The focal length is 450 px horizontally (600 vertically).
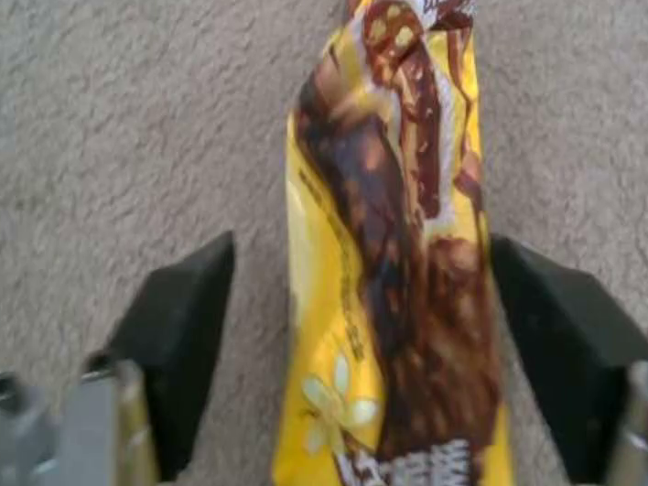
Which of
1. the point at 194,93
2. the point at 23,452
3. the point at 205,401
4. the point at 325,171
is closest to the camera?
the point at 23,452

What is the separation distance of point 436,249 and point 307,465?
5.6 cm

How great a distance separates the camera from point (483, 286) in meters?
0.128

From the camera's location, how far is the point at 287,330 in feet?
0.466

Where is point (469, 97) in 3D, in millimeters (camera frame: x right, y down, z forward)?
(42, -31, 129)

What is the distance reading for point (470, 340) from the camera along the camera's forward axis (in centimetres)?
12.5

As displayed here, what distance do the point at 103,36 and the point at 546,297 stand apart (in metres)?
0.157

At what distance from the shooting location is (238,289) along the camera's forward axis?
14.4cm

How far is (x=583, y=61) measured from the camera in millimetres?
166

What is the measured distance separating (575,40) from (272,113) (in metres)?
0.116

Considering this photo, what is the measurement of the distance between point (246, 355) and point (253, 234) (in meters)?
0.030

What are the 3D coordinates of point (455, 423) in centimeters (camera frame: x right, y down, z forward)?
(3.6, 3.7, 12.0)

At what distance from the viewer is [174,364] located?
3.12 inches

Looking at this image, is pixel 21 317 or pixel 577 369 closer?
pixel 577 369

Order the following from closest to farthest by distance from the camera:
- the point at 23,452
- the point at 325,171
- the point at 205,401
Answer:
the point at 23,452 → the point at 205,401 → the point at 325,171

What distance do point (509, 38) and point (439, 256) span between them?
81 millimetres

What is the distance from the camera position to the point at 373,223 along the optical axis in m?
0.115

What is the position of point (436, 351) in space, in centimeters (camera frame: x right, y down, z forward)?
(3.1, 2.2, 12.3)

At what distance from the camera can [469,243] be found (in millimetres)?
127

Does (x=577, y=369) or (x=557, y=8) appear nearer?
(x=577, y=369)

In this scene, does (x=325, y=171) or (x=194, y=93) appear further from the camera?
(x=194, y=93)

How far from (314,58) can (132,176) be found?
0.071 meters

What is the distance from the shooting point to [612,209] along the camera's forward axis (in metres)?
0.152
